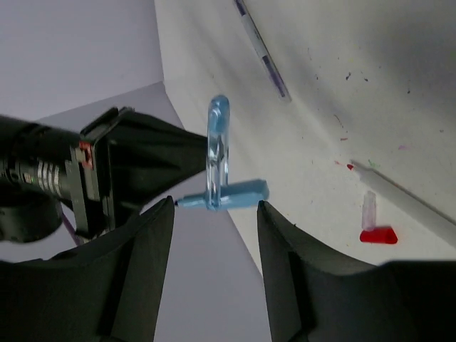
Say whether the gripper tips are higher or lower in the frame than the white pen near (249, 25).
lower
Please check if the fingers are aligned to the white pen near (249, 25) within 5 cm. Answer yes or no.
yes
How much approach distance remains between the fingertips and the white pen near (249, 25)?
21.3 cm
